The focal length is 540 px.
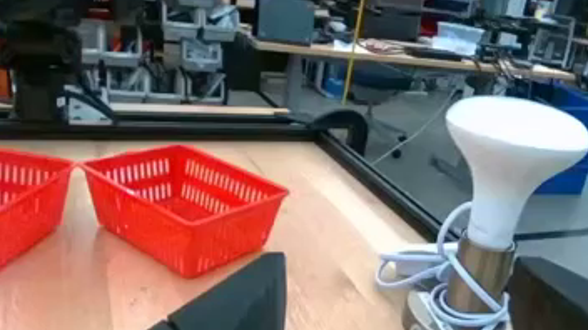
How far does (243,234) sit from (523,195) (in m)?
0.22

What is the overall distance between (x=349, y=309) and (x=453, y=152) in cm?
329.2

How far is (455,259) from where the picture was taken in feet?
1.23

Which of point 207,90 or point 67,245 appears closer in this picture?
point 67,245

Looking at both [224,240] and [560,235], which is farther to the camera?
[560,235]

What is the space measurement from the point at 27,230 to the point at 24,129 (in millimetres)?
289

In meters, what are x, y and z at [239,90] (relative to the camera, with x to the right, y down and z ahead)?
(-0.357, -0.500, 3.744)

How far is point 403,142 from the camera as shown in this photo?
3.52 meters

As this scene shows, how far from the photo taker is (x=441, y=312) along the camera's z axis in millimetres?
377

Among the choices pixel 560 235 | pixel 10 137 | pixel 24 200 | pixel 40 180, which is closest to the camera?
pixel 24 200

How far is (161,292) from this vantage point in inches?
16.08

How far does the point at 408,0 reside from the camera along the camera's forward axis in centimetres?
338.8

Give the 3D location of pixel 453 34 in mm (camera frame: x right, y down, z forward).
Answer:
(883, -721, 2943)

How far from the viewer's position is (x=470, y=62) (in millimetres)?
2665

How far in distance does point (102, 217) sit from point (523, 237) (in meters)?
2.44

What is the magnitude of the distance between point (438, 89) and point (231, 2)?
237.0 centimetres

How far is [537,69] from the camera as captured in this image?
2.86 m

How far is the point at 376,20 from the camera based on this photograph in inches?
124.27

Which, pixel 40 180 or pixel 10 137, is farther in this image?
pixel 10 137

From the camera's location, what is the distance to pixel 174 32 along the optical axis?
222.9 centimetres

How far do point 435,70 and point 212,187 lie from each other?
2.45 meters

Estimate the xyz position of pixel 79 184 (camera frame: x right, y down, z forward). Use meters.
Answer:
(-0.219, 0.020, 0.578)

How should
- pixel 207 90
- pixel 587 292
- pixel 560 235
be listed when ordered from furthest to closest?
pixel 560 235 > pixel 207 90 > pixel 587 292
